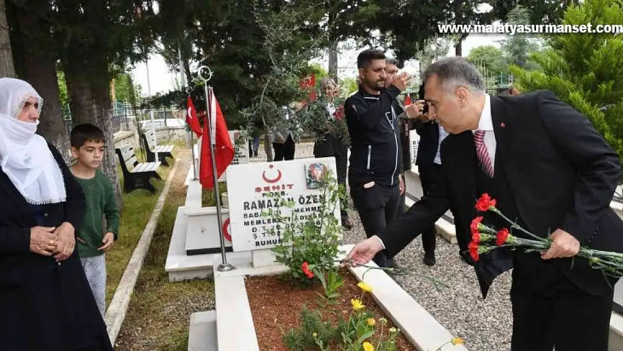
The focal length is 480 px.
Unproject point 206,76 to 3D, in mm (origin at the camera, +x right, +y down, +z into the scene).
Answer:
(-1197, -1124, 5473)

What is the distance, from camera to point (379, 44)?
15172 mm

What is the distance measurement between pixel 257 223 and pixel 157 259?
7.02ft

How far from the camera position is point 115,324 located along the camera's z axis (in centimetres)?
353

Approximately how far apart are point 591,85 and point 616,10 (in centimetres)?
57

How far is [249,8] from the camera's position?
545 cm

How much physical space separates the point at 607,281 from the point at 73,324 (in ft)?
7.44

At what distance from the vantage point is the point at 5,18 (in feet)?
11.7

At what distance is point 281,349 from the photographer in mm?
2434

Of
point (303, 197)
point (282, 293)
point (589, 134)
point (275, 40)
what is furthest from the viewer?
point (275, 40)

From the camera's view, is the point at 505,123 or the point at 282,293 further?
the point at 282,293

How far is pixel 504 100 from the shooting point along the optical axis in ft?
6.04

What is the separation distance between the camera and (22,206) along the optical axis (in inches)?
84.4

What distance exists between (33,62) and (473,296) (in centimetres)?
509

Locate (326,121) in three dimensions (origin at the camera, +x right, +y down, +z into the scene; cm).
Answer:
(15, -56, 496)

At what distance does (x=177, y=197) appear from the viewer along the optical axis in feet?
27.3

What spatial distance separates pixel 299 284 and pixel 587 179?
206 cm

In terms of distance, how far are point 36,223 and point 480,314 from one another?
9.95 feet

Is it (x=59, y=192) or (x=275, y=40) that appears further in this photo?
(x=275, y=40)

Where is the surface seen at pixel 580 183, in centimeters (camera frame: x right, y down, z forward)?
(92, 3, 165)

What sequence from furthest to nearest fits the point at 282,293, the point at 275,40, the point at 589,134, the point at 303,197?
the point at 275,40
the point at 303,197
the point at 282,293
the point at 589,134

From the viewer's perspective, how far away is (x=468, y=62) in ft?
6.16

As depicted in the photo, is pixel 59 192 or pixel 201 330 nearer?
pixel 59 192
